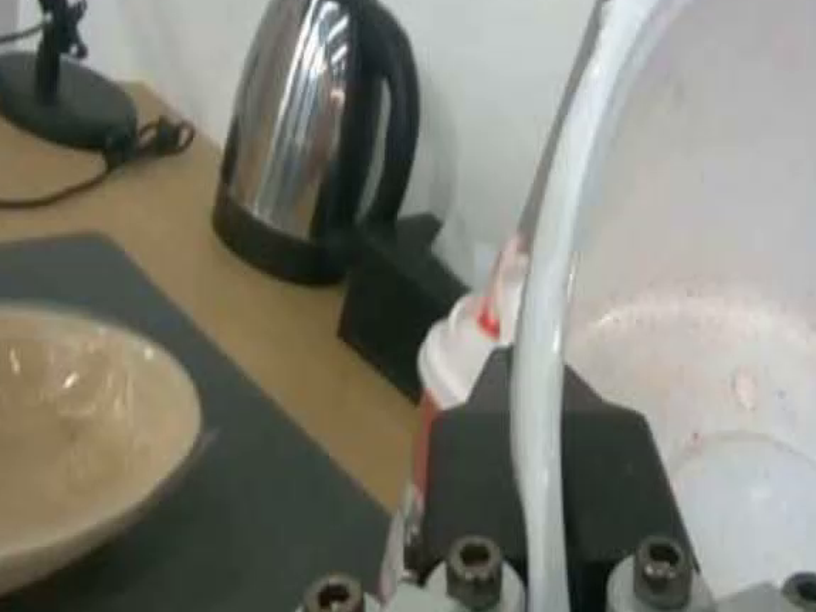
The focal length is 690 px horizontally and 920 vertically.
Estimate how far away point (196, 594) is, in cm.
42.0
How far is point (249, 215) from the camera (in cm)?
71.8
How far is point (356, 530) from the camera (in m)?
0.523
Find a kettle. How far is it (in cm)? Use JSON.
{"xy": [325, 48], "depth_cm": 66.0}
